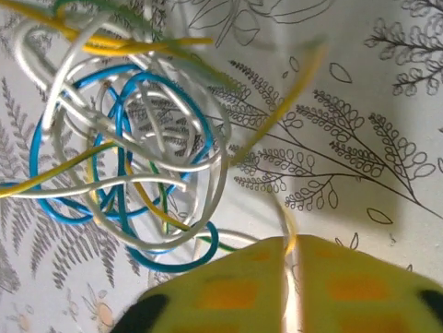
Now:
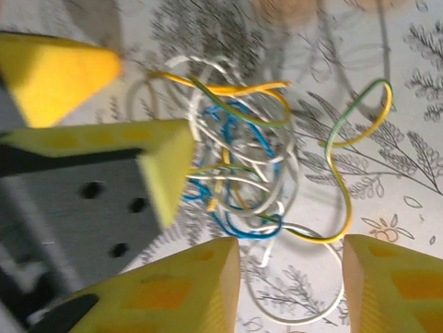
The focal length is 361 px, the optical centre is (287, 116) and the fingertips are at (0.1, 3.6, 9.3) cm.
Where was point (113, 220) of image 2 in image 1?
out of view
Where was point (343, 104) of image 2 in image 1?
[277, 76]
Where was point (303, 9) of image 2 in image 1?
out of view
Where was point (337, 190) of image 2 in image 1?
[275, 198]
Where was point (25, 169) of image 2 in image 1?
out of view
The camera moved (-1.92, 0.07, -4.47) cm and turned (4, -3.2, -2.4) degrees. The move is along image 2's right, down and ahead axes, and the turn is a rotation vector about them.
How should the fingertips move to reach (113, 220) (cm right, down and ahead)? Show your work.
In image 1: out of view, so can't triangulate
Depth ≈ 11.4 cm
Right of the camera = (x − centre x) × depth ÷ focal length = (113 − 287) × 11.4 ÷ 361 = -5.5 cm
Down from the camera = (y − centre y) × depth ÷ focal length = (220 − 116) × 11.4 ÷ 361 = 3.3 cm
Offset = (right, down, depth) − fingertips = (-5.5, 3.3, 11.4) − (0.1, 3.6, 9.3) = (-5.6, -0.3, 2.1) cm
Would closing now pinch that exact spot? no
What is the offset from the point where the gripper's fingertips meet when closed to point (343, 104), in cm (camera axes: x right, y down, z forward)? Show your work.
In image 1: (277, 76)
Lens distortion: small
Without the rotation = (277, 76) rotated by (-4, 3.2, 2.4) degrees = (298, 101)
Disparity in x = 298 − 343 = -45 px
Pixels from centre = 298 − 287 = 11 px
Depth = (focal length × move right − pixels from centre × move ahead) ÷ disparity = (361 × (-1.92) − 11 × (-4.47)) ÷ (-45) = (-693.12 − (-49.17)) ÷ (-45) = -643.95 ÷ (-45) = 14.3 cm
Right of the camera = (x − centre x) × depth ÷ focal length = (343 − 287) × 14.3 ÷ 361 = 2.2 cm
Down from the camera = (y − centre y) × depth ÷ focal length = (104 − 116) × 14.3 ÷ 361 = -0.5 cm
Offset = (right, down, depth) − fingertips = (2.2, -0.5, 14.3) − (0.1, 3.6, 9.3) = (2.1, -4.1, 5.0) cm
Would closing now pinch that exact spot? no
